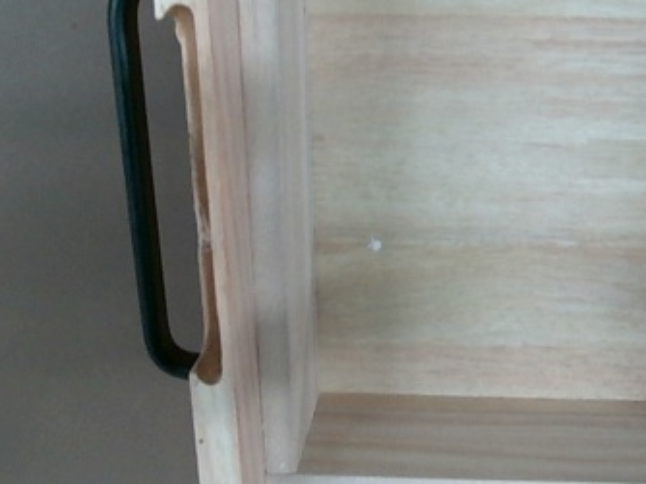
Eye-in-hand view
The camera sees the slim black bar handle at pixel [138, 198] at a depth of 0.309m.
The camera sees the point at [68, 82] at a depth of 0.575m.
The camera sees the point at [10, 74] at a depth of 0.580m.
The camera sees the point at [480, 415] at a depth of 0.363m.
The camera sees the point at [49, 213] at a depth of 0.614m.
The camera sees the point at [428, 196] at a depth of 0.344m.
